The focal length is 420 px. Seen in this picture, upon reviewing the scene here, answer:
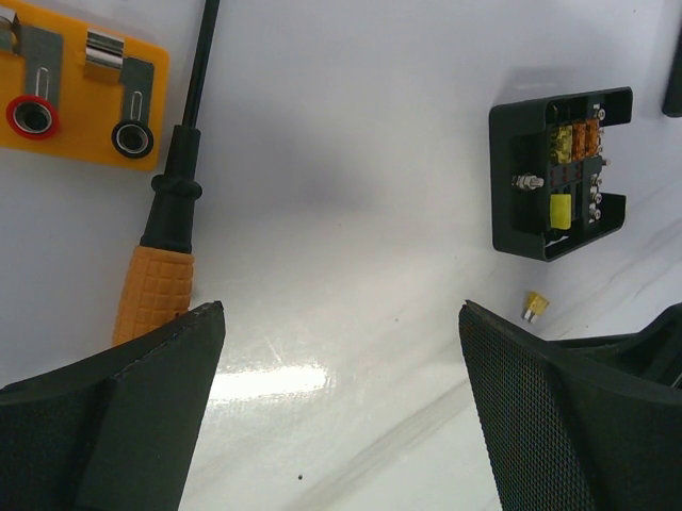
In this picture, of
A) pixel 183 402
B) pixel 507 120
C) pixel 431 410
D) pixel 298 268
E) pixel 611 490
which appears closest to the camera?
pixel 611 490

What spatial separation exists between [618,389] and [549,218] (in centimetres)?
16.9

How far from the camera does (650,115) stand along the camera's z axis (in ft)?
1.034

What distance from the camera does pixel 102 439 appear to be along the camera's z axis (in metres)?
0.076

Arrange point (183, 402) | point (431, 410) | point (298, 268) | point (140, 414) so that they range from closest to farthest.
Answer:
point (140, 414), point (183, 402), point (298, 268), point (431, 410)

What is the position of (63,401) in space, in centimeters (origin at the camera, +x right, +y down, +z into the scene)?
(-4.4, 2.3, 6.5)

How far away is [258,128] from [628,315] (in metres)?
0.360

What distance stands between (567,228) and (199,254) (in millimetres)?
187

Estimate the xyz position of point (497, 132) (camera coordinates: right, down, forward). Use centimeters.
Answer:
(8.2, -6.5, 21.7)

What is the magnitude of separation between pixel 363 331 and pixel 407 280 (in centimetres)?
3.5

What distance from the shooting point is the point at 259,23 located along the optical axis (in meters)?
0.152

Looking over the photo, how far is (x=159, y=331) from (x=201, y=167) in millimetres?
66

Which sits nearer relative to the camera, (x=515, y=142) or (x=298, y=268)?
(x=298, y=268)

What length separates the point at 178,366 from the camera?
0.111 m

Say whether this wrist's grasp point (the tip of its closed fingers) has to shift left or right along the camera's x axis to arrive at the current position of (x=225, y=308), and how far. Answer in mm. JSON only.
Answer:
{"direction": "left", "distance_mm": 39}

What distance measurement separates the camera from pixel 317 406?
0.650 ft

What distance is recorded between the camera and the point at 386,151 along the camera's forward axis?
19.2 cm

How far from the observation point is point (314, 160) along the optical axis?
17.4cm

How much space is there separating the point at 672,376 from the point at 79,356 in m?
0.222

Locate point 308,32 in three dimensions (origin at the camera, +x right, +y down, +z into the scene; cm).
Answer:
(-1.3, -8.8, 16.3)

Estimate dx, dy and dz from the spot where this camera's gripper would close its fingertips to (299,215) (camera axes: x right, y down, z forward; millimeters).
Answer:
(-11, -35, 25)

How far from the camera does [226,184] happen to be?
0.157 meters

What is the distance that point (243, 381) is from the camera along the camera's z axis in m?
0.175

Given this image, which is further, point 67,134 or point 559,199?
point 559,199

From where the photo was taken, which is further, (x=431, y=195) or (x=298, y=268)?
(x=431, y=195)

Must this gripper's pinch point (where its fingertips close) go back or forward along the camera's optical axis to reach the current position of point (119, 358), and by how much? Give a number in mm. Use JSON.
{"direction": "back", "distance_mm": 57}

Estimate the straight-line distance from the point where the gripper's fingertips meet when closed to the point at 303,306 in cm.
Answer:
3.6
